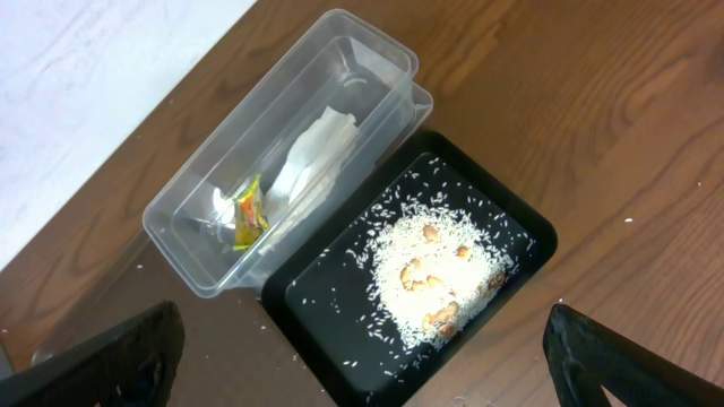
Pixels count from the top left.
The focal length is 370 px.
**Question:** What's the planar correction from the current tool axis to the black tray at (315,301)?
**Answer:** left: 2.0 inches, down: 8.2 inches

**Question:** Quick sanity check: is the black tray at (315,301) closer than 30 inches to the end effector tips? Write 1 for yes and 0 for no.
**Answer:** 1

